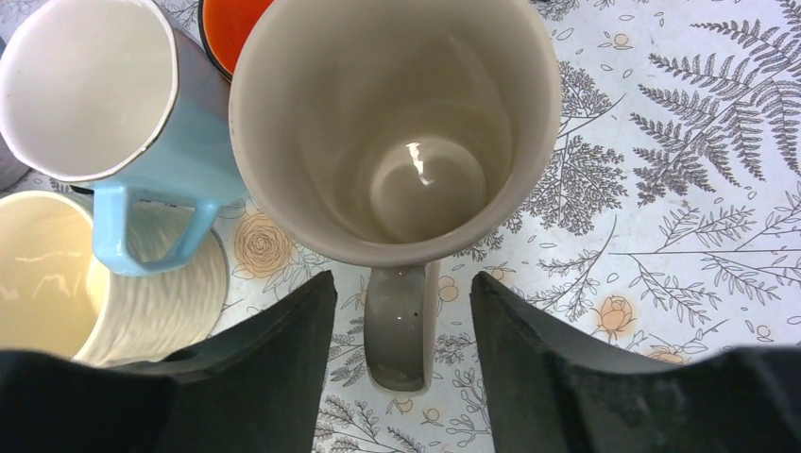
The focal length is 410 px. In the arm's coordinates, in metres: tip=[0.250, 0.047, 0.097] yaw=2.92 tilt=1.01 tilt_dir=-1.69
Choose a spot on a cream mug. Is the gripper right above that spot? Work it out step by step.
Cream mug: pixel (171, 309)
Where the gripper would land: (402, 281)
Offset right in the picture ≈ -0.131 m
Offset up in the picture ≈ -0.013 m
Picture right, in the arm's axes = (cos(yaw), sin(yaw)) = (cos(2.92), sin(2.92)) = (-0.976, 0.220)
Picture up, in the arm's axes = (-sin(yaw), cos(yaw)) = (-0.220, -0.976)
Move = offset right × picture right + offset up × picture up = -0.131 × (-0.976, 0.220) + (-0.013) × (-0.220, -0.976) = (0.131, -0.016) m
Goal = tip + move = (0.250, 0.047) + (0.131, -0.016) = (0.381, 0.031) m
Length of the move = √(0.131² + (-0.016)²) = 0.132 m
Lined up (within 0.02 m)? 0.132 ≥ 0.02, so no
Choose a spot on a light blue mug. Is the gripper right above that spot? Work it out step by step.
Light blue mug: pixel (115, 89)
Where the gripper would land: (402, 281)
Offset right in the picture ≈ -0.138 m
Offset up in the picture ≈ 0.091 m
Picture right, in the arm's axes = (cos(yaw), sin(yaw)) = (cos(2.92), sin(2.92)) = (-0.976, 0.220)
Picture up, in the arm's axes = (-sin(yaw), cos(yaw)) = (-0.220, -0.976)
Move = offset right × picture right + offset up × picture up = -0.138 × (-0.976, 0.220) + 0.091 × (-0.220, -0.976) = (0.115, -0.119) m
Goal = tip + move = (0.250, 0.047) + (0.115, -0.119) = (0.365, -0.072) m
Length of the move = √(0.115² + (-0.119)²) = 0.165 m
Lined up (within 0.02 m)? 0.165 ≥ 0.02, so no
